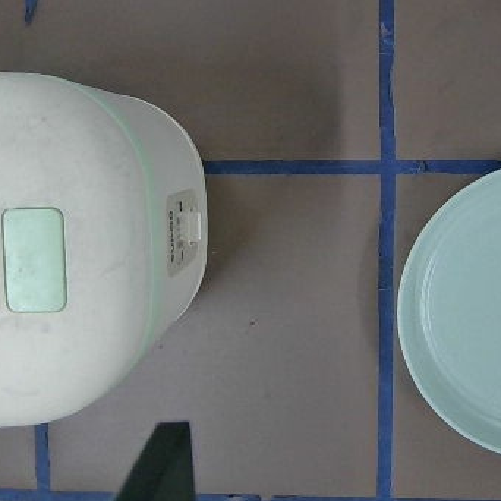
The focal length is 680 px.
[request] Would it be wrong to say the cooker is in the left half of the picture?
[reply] No.
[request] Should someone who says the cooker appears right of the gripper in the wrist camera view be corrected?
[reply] Yes.
